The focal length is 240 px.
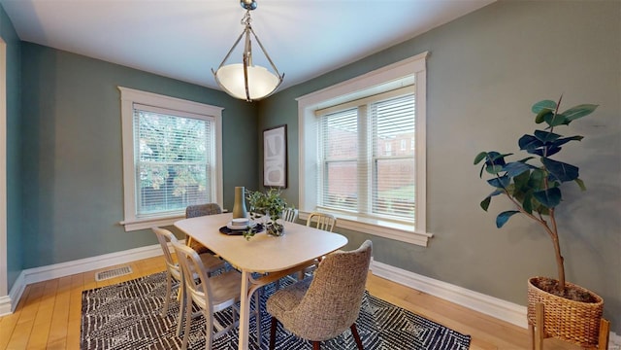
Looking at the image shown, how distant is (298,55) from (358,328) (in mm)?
2852

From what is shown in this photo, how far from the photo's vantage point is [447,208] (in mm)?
2238

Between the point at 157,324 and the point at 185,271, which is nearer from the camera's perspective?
the point at 185,271

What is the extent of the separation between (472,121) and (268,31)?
6.81 ft

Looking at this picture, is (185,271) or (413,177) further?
(413,177)

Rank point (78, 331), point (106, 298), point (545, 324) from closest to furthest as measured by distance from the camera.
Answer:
point (545, 324) → point (78, 331) → point (106, 298)

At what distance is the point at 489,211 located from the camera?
2006mm

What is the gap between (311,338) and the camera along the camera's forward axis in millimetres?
1254

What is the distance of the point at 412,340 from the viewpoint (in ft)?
5.65

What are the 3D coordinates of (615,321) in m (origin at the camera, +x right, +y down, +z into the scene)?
(1.98, 0.95, 1.55)

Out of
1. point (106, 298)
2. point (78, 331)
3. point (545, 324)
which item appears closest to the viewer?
point (545, 324)

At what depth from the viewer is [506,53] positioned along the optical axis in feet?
6.30

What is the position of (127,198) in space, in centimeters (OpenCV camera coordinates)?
(-240, 31, 313)

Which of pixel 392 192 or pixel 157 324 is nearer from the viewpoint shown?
pixel 157 324

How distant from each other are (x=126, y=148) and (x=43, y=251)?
1401 mm

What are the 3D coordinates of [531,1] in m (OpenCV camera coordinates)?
(1.67, -1.31, 1.80)

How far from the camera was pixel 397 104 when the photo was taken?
9.16 ft

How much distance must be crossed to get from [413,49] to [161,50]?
109 inches

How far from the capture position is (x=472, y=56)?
209cm

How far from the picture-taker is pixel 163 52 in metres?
2.76

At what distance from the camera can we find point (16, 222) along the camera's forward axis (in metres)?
2.32

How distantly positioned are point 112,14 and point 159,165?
6.19 ft

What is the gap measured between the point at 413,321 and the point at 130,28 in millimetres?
3681
